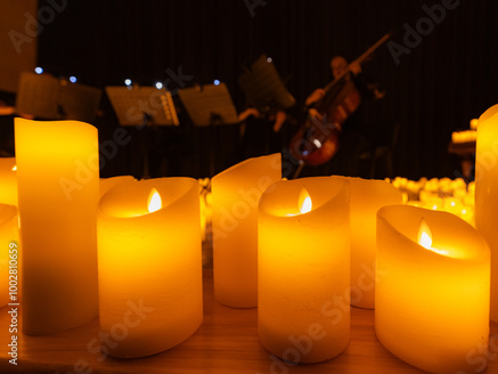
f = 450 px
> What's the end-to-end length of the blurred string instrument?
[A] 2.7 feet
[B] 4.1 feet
B
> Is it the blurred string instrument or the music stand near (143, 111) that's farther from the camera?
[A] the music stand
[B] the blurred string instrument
B
